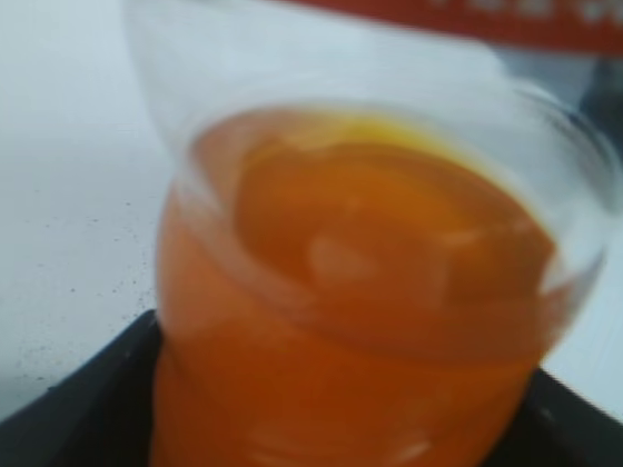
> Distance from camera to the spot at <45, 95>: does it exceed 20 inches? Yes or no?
no
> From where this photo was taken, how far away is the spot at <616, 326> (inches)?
about 7.7 inches
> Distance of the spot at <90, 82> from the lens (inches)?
about 11.0 inches
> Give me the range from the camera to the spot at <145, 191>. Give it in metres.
about 0.211 metres
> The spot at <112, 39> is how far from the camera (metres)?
about 0.326 metres
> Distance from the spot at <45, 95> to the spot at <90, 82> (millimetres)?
about 25 millimetres
